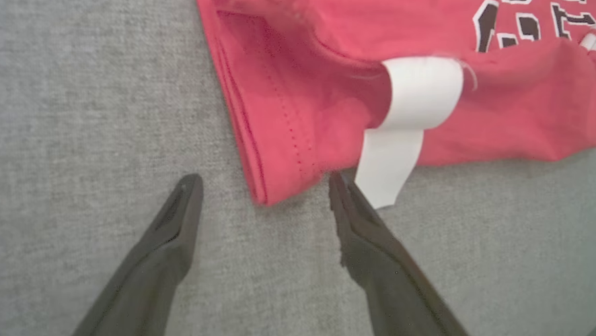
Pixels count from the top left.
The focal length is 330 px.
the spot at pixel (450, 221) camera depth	16.1 cm
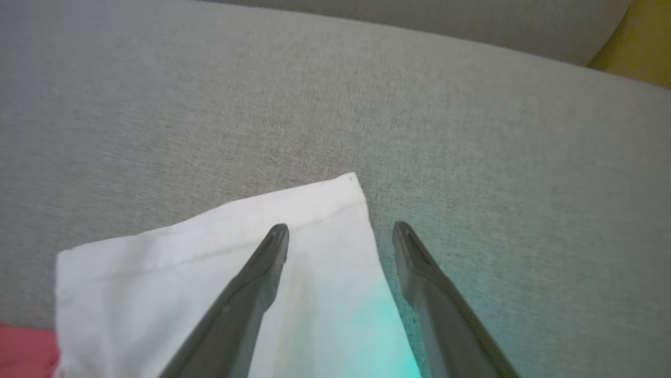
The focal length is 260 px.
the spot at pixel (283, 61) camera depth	15.0 cm
